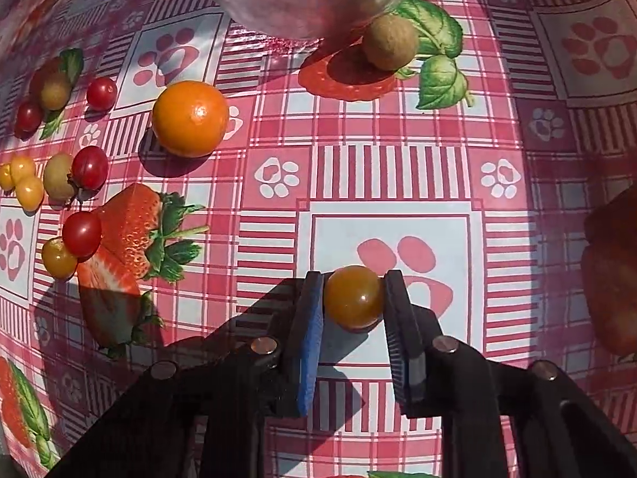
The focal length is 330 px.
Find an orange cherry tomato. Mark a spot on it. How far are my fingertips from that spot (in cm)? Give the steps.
Where the fingertips would meet: at (354, 289), depth ≈ 12.9 cm
Orange cherry tomato: at (353, 295), depth ≈ 11.1 cm
Ahead = object depth − fingertip depth = 11.1 − 12.9 = -1.8 cm
Right of the fingertips ≈ 0.0 cm
Down from the fingertips ≈ -0.3 cm
Total distance = √(ahead² + right² + down²) = √((-1.8)² + 0.0² + (-0.3)²) = 1.8 cm
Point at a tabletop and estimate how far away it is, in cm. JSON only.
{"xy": [604, 153], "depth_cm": 13.2}
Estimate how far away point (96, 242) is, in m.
0.132
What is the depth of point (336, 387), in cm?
12.0
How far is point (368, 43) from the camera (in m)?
0.141
